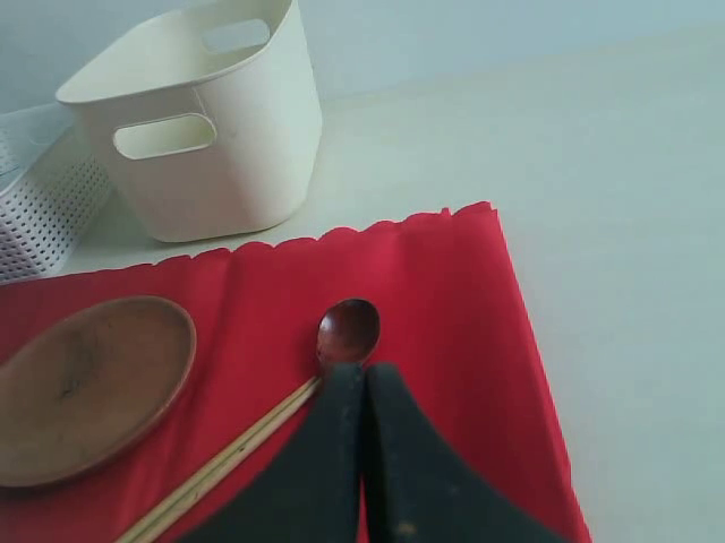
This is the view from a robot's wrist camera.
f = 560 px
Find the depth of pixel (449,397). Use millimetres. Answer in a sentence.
The distance from the camera to pixel (449,397) is 304 mm.

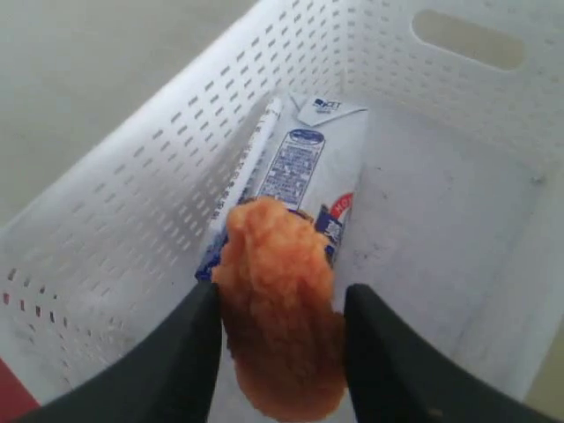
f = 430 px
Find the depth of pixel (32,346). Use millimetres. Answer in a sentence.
The distance from the camera to pixel (32,346) is 130 mm.

